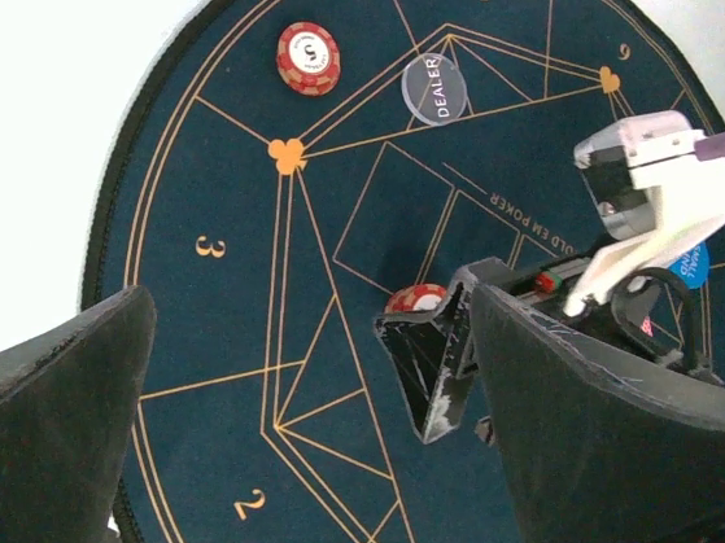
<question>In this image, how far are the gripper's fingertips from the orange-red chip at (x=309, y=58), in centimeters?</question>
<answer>22.7 centimeters</answer>
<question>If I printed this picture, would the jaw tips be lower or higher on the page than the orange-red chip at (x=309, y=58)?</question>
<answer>lower</answer>
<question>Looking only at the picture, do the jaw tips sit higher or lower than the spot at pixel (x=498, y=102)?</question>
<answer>lower</answer>
